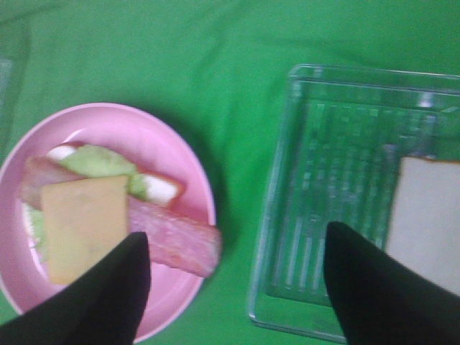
In a horizontally flipped copy of this photo, is the cheese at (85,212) to the right or left of the reddish bacon strip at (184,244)?
Right.

Taking x to grow rightward, would the offset dx = x_object - x_centre for the cheese be positive or negative?
Negative.

